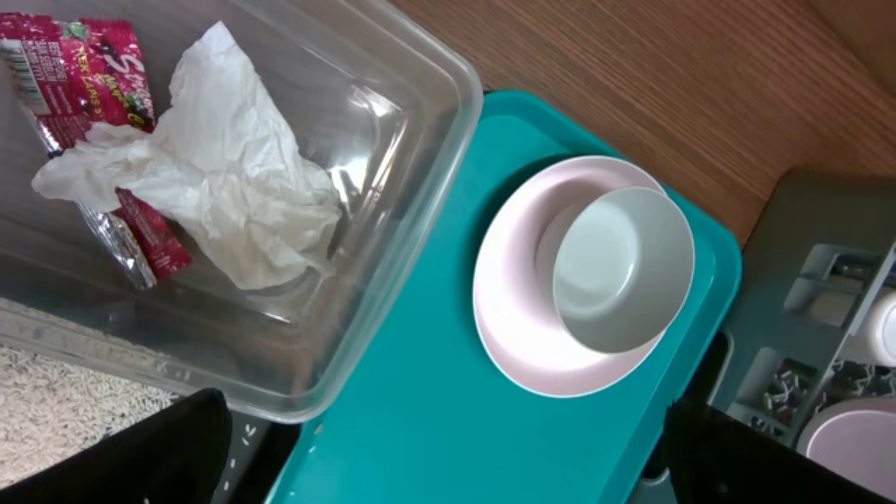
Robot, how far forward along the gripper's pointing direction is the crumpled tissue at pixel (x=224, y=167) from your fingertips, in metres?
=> Something like 0.167 m.
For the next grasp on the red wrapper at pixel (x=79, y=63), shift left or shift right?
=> Left for the red wrapper at pixel (x=79, y=63).
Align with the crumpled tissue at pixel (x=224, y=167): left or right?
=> It's left for the crumpled tissue at pixel (x=224, y=167).
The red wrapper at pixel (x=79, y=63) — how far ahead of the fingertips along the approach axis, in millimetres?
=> Close to 168 mm.
